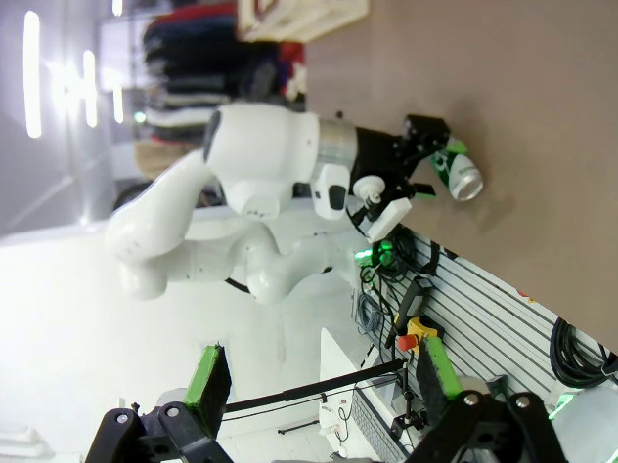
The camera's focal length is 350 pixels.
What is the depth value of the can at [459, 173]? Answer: About 44.3 cm.
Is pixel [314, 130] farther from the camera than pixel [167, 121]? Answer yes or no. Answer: No.
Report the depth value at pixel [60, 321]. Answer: About 142.7 cm.
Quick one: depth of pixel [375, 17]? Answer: About 60.6 cm.
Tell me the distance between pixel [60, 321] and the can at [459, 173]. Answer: About 181.8 cm.
